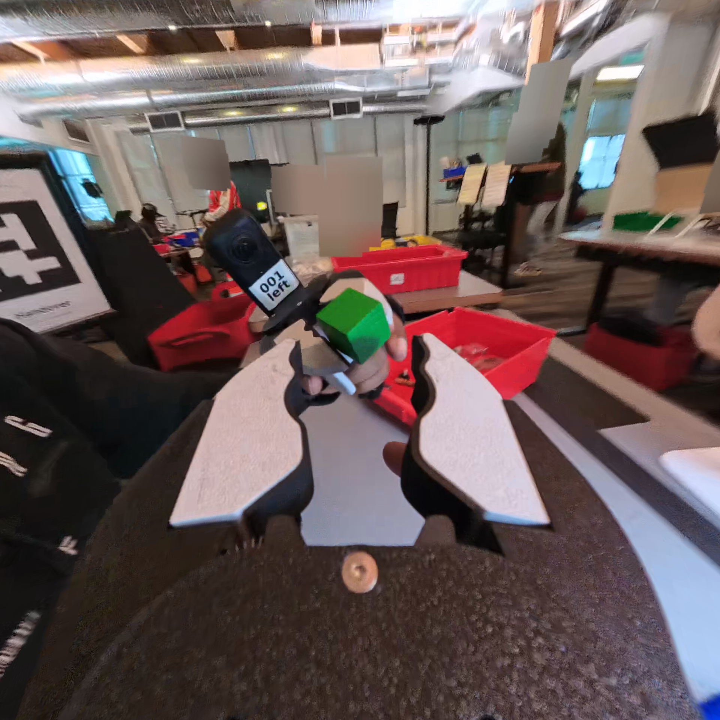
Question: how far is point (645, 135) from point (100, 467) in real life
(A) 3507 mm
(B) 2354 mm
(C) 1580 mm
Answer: B

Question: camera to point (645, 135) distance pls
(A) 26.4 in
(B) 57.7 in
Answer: B

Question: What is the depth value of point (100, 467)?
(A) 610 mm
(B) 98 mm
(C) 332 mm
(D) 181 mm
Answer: C

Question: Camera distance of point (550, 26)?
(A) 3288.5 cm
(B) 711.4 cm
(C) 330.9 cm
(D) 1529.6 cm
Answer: C

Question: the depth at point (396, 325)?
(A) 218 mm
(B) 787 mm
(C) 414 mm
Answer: A

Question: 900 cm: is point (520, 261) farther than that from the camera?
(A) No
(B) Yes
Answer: A

